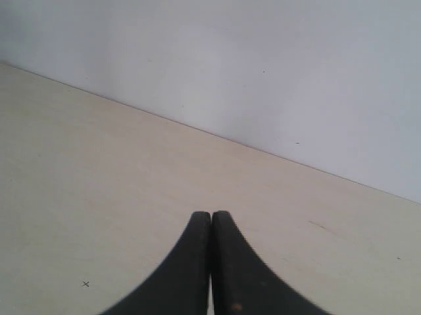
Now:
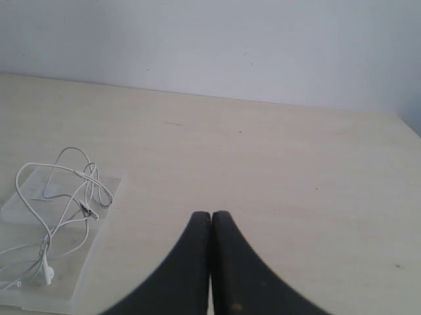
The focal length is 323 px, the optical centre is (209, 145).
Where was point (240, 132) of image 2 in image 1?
[394, 257]
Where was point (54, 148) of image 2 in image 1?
hidden
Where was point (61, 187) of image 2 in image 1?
hidden
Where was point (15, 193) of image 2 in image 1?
hidden
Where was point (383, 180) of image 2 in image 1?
out of view
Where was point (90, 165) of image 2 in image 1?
hidden
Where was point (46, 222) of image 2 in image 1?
out of view
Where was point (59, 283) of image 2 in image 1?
out of view
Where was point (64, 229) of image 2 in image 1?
out of view
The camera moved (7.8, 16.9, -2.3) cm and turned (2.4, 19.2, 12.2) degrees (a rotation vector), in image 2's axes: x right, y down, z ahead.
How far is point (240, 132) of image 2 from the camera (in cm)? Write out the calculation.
In image 1: (394, 257)
Lens distortion: small
Without the rotation = (394, 257) rotated by (-2.4, -19.2, -12.2) degrees = (289, 231)
Disparity in y = 231 - 132 = 99 px
Pixels from centre = 231 - 145 = 86 px
Depth = (focal length × move down - pixels from centre × move ahead) / disparity = (323 × 16.9 - 86 × (-2.3)) / 99 = (5458.7 - (-197.8)) / 99 = 5656.5 / 99 = 57.1 cm
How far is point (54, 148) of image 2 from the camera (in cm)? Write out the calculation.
In image 1: hidden, so can't triangulate
Estimated depth ≈ 46.7 cm
